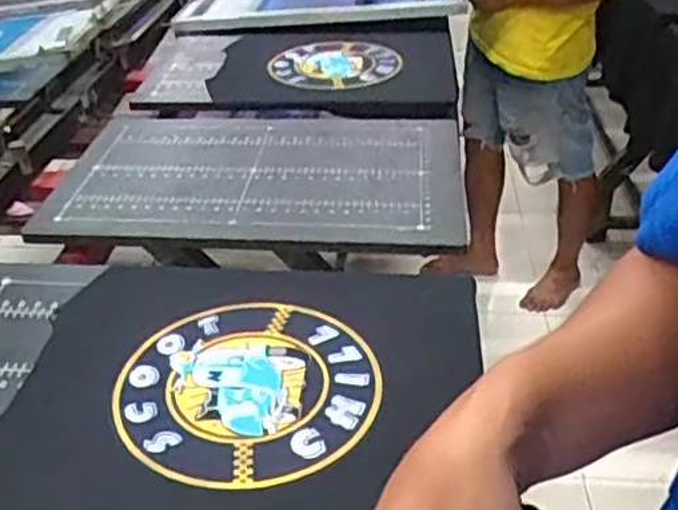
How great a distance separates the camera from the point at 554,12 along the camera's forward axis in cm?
190.2

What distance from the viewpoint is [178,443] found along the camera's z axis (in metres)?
0.710

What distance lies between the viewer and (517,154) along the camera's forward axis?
2.310 m

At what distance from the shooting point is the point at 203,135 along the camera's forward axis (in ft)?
4.442

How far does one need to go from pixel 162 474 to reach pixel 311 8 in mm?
1566

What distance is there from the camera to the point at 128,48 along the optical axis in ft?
5.765

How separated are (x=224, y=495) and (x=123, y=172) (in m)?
0.704

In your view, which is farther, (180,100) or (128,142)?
(180,100)

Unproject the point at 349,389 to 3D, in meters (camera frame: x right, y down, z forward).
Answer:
(0.010, 0.133, 0.770)

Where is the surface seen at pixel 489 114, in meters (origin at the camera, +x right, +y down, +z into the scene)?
(0.438, -0.412, 2.350)

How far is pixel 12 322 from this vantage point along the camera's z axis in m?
0.865

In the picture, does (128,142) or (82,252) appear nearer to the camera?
(82,252)

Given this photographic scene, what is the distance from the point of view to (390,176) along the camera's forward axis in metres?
1.189

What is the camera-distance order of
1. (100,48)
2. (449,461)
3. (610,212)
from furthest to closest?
(610,212)
(100,48)
(449,461)

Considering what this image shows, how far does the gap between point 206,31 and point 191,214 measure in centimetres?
97.4

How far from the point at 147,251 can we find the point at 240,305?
0.643 ft

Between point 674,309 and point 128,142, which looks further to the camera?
point 128,142

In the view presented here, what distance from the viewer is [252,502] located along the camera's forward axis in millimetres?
655

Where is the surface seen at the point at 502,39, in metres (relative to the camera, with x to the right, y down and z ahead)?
(0.393, -0.521, 1.949)

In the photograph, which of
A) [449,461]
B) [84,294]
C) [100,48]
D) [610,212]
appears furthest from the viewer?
[610,212]

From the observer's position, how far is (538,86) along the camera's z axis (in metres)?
2.098

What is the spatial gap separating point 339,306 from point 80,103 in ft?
2.701

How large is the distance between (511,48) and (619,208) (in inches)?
39.01
